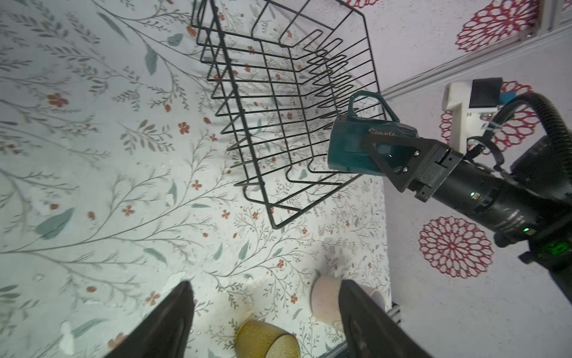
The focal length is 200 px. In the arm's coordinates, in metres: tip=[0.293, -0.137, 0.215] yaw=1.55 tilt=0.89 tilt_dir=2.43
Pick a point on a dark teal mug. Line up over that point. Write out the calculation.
Dark teal mug: pixel (349, 148)
Spot straight below the gripper: (162, 244)
Offset right in the picture ≈ 0.218 m
Offset up in the picture ≈ 0.128 m
Picture right, in the arm's axes = (cos(yaw), sin(yaw)) = (cos(1.55), sin(1.55)) = (0.021, 1.000)
Picture up, in the arm's axes = (-sin(yaw), cos(yaw)) = (-1.000, 0.021)
Move = offset right × picture right + offset up × picture up = 0.218 × (0.021, 1.000) + 0.128 × (-1.000, 0.021) = (-0.123, 0.221) m
New position = tip + move = (0.293, -0.137) + (-0.123, 0.221) = (0.170, 0.084) m
Length of the move = √((-0.123)² + 0.221²) = 0.253 m
Lined up before the move (within 0.02 m)? 0.253 ≥ 0.02, so no
